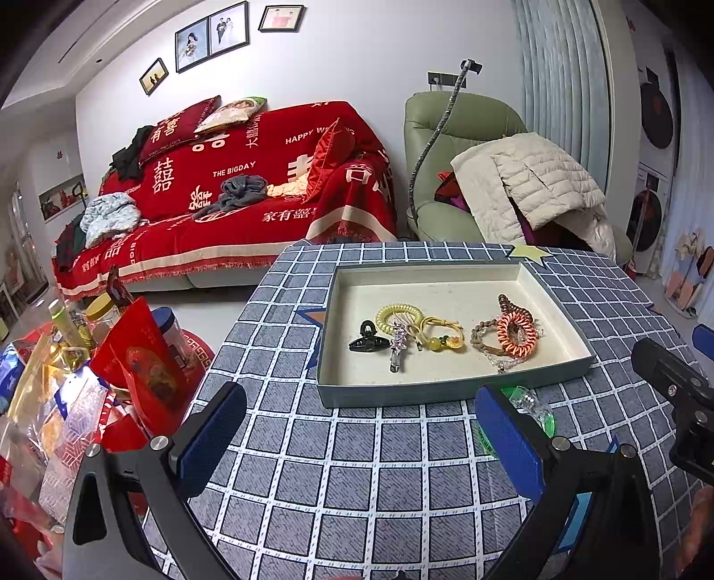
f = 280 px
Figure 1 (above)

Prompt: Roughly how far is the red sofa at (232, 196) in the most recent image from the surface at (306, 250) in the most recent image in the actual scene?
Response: Looks like 100.6 centimetres.

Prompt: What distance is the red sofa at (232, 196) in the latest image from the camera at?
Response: 122.8 centimetres, roughly.

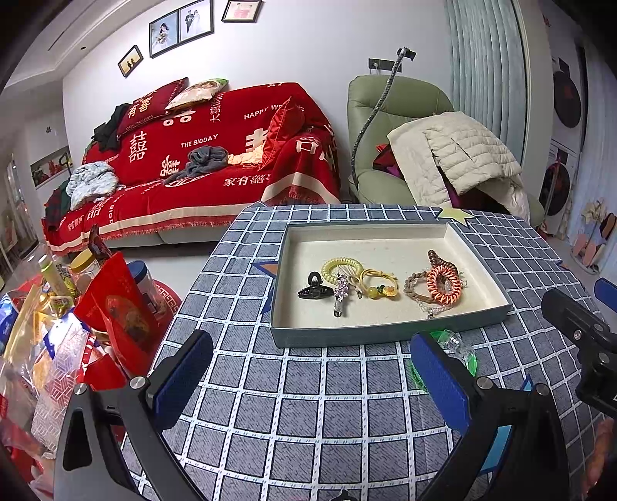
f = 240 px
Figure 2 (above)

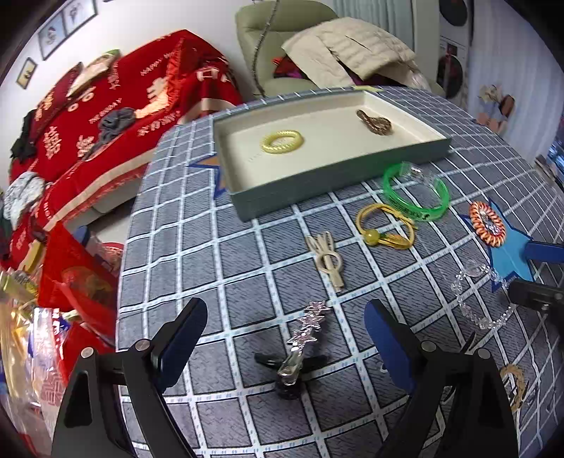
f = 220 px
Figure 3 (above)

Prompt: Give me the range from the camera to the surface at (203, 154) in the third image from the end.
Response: Somewhere near 140.0 centimetres.

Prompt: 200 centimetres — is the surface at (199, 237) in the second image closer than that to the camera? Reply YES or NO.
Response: YES

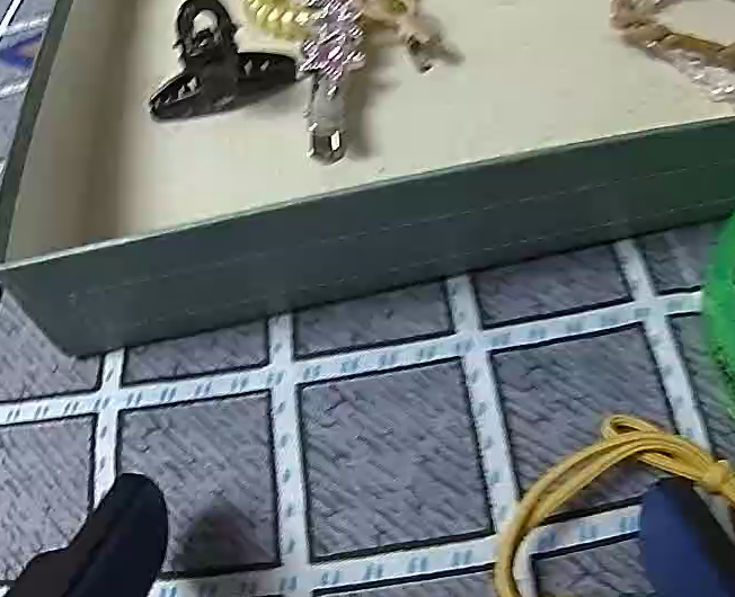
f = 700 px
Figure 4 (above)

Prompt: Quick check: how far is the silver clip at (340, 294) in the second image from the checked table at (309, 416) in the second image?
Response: I get 14.6 centimetres.

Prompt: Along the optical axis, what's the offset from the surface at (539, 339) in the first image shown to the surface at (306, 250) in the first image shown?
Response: Looks like 23.3 centimetres.

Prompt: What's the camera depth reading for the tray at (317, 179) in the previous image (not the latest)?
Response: Roughly 19.0 centimetres from the viewpoint.

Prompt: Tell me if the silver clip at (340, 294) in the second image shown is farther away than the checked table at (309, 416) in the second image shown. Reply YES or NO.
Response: YES

